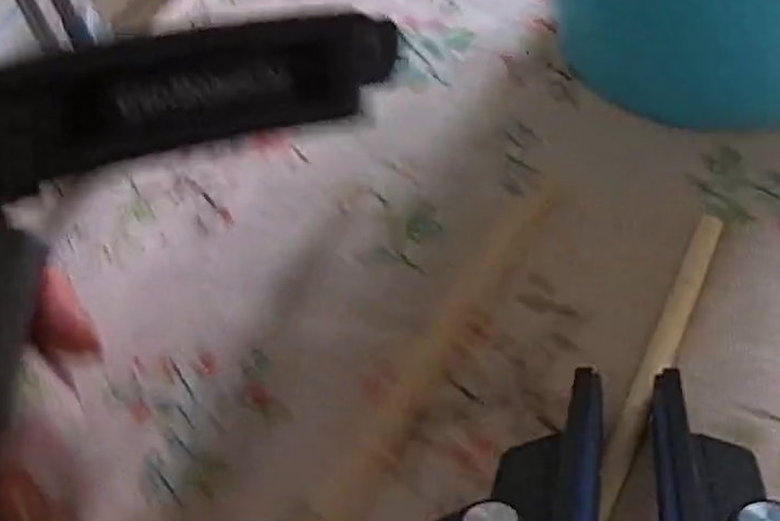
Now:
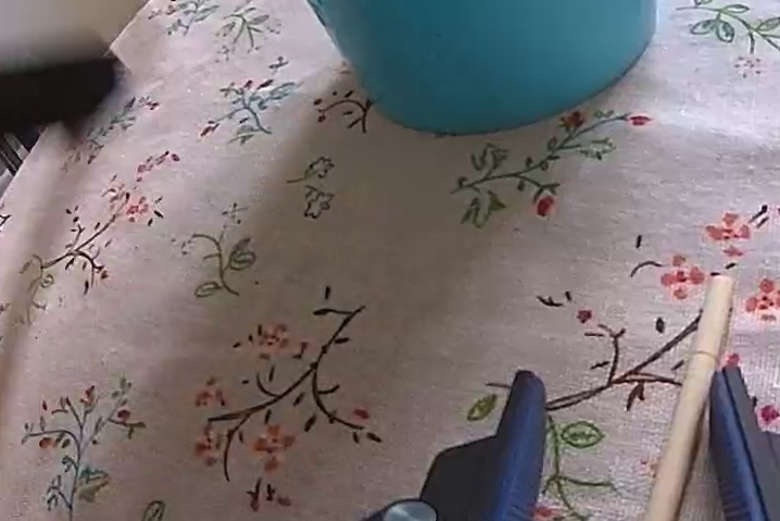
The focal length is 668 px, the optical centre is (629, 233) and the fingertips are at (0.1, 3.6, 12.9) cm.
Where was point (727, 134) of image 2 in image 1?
out of view
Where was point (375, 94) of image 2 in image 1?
[582, 63]
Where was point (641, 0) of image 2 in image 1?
out of view
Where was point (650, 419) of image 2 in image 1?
out of view
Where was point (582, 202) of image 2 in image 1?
out of view
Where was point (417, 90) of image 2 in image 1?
[652, 72]
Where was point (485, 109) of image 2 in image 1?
[720, 107]
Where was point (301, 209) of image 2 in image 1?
[499, 181]
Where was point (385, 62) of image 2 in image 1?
[625, 35]
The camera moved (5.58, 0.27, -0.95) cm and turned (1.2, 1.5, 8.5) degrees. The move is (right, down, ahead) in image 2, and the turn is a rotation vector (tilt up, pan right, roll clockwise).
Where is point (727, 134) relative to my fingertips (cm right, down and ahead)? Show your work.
Match in image 1: out of view, so can't triangulate
Depth ≈ 17.1 cm
Right of the camera = (x - centre x) · depth / focal length = (727 - 629) · 17.1 / 668 = 2.5 cm
Down from the camera = (y - centre y) · depth / focal length = (134 - 233) · 17.1 / 668 = -2.5 cm
From the fingertips = (right, down, depth) - fingertips = (2.5, -2.5, 17.1) - (0.1, 3.6, 12.9) = (2.4, -6.1, 4.2) cm
Is that point where the fingertips would close? no
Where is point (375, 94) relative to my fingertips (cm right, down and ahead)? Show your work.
Match in image 1: (582, 63)
Lens distortion: too large to triangulate
Depth ≈ 18.3 cm
Right of the camera ≈ -7.5 cm
Down from the camera ≈ -4.1 cm
From the fingertips = (right, down, depth) - fingertips = (-7.5, -4.1, 18.3) - (0.1, 3.6, 12.9) = (-7.6, -7.7, 5.4) cm
Is that point where the fingertips would close? no
